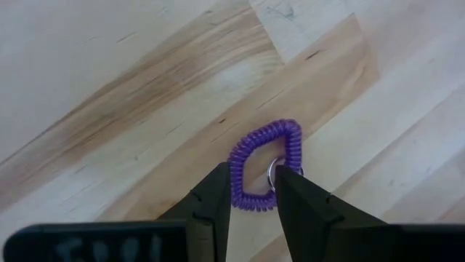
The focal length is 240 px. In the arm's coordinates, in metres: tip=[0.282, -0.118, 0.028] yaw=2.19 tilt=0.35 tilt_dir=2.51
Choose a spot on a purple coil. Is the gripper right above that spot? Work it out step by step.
Purple coil: pixel (285, 127)
Going straight down, the gripper lands at: (242, 161)
Error right in the image ≈ 0.023 m
Error up in the image ≈ 0.017 m
Image right, in the arm's axes = (cos(yaw), sin(yaw)) = (cos(2.19), sin(2.19)) = (-0.580, 0.814)
Image up, in the arm's axes = (-sin(yaw), cos(yaw)) = (-0.814, -0.580)
Move = error right × image right + error up × image up = 0.023 × (-0.580, 0.814) + 0.017 × (-0.814, -0.580) = (-0.027, 0.009) m
New position = tip + move = (0.282, -0.118) + (-0.027, 0.009) = (0.255, -0.109) m
Distance to move = √((-0.027)² + 0.009²) = 0.028 m
Lined up (within 0.02 m)? 0.028 ≥ 0.02, so no
